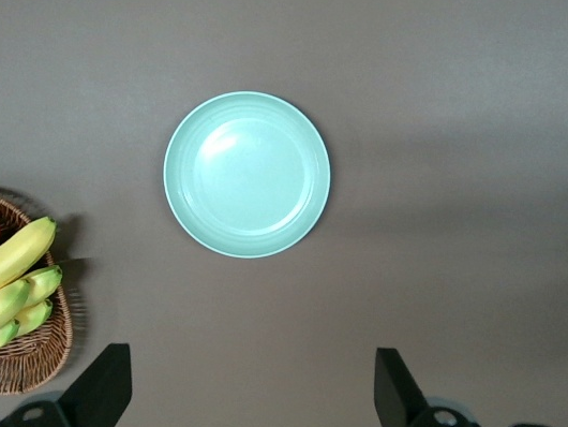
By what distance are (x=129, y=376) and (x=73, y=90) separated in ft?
1.483

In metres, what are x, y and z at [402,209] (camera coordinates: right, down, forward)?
(0.149, -0.005, 0.525)

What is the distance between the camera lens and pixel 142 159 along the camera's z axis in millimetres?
515

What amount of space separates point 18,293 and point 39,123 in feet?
0.674

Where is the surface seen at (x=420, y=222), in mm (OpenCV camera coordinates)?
(173, 12, 529)

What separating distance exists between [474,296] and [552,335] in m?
0.124

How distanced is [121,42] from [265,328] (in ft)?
1.315

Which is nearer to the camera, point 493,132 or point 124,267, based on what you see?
point 493,132

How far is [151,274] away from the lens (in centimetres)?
54.4

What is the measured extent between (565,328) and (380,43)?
0.447 metres

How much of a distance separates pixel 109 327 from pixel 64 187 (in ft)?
0.646

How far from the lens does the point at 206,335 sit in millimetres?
561

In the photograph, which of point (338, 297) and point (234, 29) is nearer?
point (234, 29)

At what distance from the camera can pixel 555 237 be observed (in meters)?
0.532

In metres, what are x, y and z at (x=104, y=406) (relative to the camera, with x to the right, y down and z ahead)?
(-0.056, 0.060, 0.127)

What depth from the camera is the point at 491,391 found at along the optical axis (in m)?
0.575

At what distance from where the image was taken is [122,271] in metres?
0.544

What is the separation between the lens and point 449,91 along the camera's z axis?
0.497 metres

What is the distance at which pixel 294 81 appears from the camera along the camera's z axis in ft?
1.625

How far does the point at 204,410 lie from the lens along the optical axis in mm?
585
